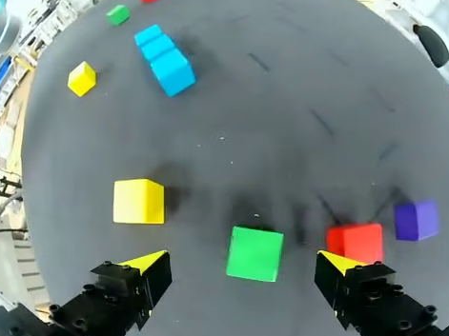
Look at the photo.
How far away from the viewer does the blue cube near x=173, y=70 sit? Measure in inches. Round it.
6 inches
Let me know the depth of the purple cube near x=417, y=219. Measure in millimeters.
113 millimeters
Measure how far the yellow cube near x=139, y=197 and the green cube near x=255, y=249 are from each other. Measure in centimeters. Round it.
8 centimeters
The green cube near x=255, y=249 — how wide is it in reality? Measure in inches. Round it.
1 inch
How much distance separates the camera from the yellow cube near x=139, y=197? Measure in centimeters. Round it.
12 centimeters
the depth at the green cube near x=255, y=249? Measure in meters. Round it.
0.11 meters
